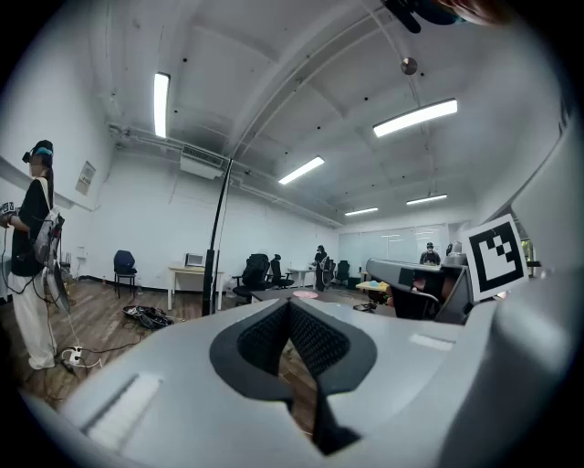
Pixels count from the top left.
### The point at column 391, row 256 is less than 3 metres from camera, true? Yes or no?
No.

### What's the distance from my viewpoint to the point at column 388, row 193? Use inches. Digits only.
183.5

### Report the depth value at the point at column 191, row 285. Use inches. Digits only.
104.9

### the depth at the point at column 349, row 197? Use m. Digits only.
5.221

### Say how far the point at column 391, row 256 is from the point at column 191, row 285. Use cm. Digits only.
625.7

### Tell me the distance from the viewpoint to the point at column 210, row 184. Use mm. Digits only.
3164

